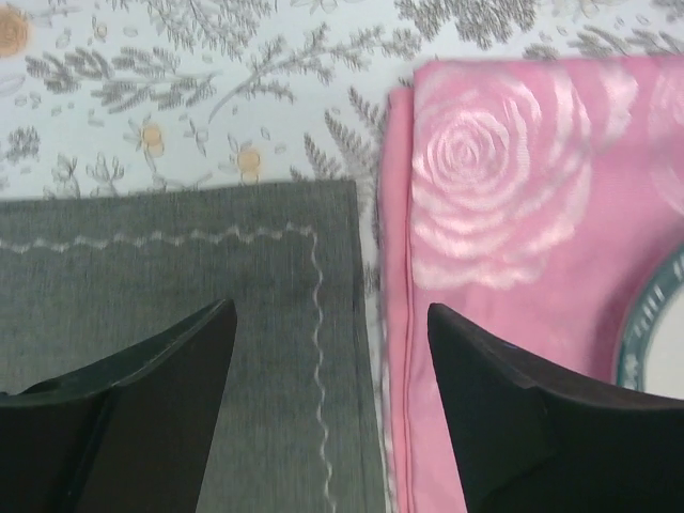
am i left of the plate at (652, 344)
Yes
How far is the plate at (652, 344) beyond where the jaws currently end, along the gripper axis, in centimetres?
3
